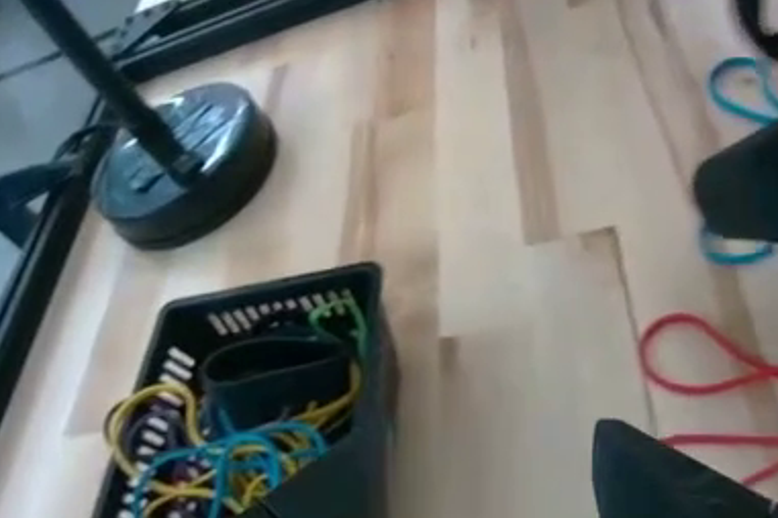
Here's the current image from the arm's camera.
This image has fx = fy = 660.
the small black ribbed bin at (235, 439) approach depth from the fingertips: 12.3 centimeters
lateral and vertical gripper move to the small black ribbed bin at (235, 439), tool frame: 8.5 centimeters left / 6.7 centimeters down
